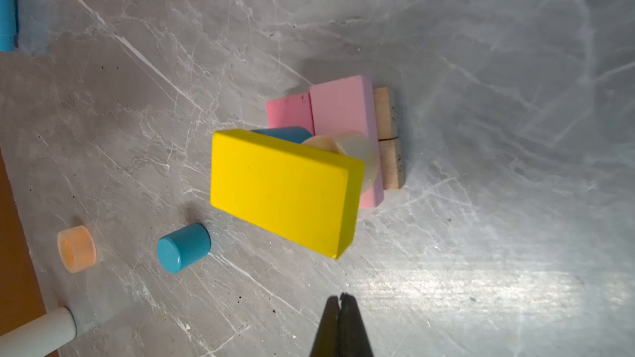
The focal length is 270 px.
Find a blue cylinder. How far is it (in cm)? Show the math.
Position in the image: (185, 245)
Opposite edges: (175, 231), (192, 263)
Apparent size = √((192 - 175)² + (263 - 231)²) = 36 px
Actual size ≈ 2.8 cm
Distance from the camera = focal length · actual size / apparent size = 270 · 2.8 / 36 = 21.0 cm
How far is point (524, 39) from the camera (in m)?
0.120
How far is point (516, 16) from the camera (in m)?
0.120
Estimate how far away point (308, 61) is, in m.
0.169
